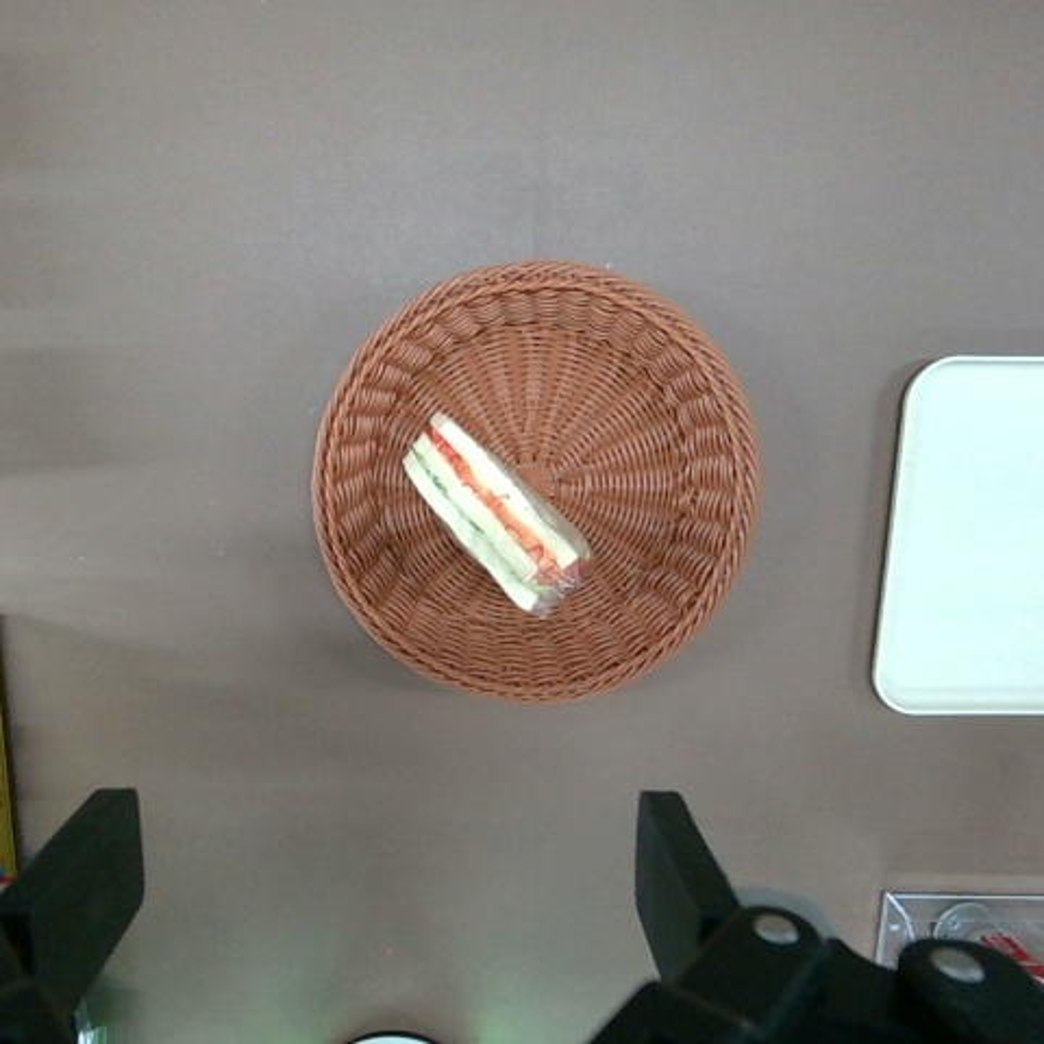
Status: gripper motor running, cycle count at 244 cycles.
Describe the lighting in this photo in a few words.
Fairly even, with soft shadows

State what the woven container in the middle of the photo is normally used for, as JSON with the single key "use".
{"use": "holding or serving items such as bread or fruit"}

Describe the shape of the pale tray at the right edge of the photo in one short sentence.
It looks rectangular with rounded corners, though its right side is cut off.

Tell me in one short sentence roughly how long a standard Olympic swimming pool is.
A standard Olympic swimming pool is 50 metres long.

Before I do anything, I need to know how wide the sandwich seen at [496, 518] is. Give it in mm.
54 mm.

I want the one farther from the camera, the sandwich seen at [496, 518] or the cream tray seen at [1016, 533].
The cream tray.

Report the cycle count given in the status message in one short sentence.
The cycle count is 244 cycles.

